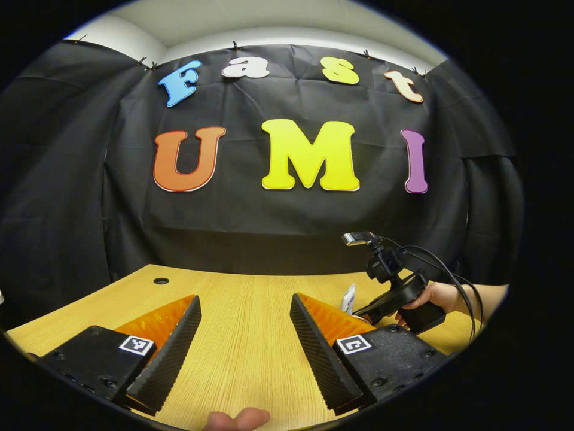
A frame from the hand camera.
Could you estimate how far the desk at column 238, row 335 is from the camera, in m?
Close to 0.294 metres.
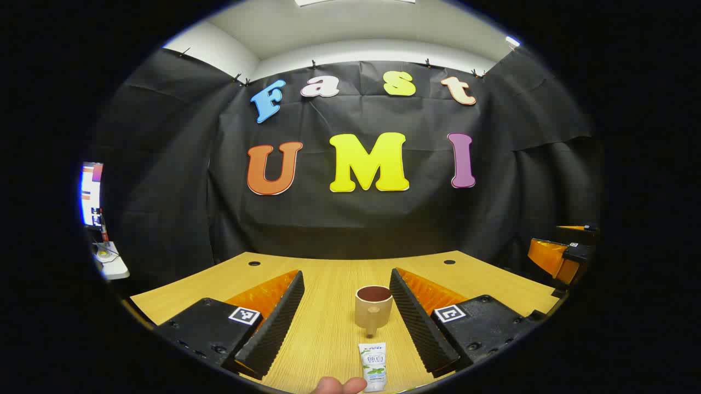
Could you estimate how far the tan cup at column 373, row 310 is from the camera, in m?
Close to 0.245 metres.
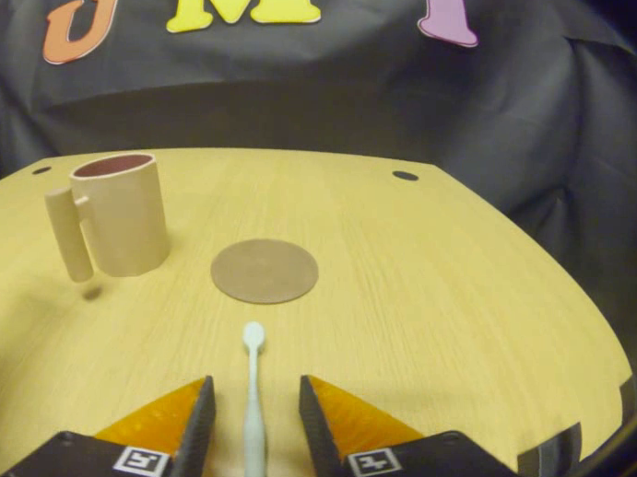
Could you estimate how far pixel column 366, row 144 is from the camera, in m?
Close to 0.635 metres.
